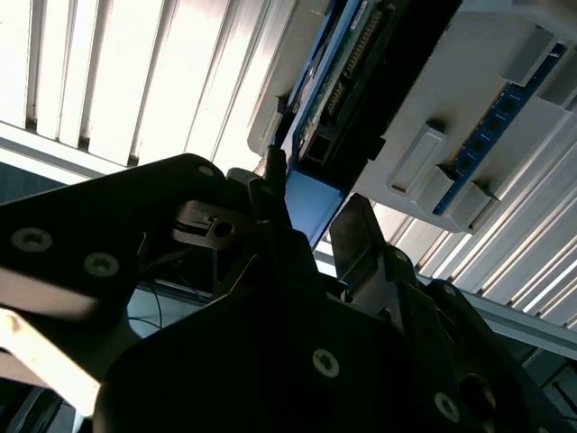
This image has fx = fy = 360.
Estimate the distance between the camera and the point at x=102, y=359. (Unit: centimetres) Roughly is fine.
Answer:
6 cm.
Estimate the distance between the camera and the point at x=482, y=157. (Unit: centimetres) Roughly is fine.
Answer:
25 cm.
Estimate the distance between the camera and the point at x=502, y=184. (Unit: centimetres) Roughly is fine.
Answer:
30 cm.
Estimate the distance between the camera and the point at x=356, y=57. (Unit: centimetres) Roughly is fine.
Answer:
11 cm.
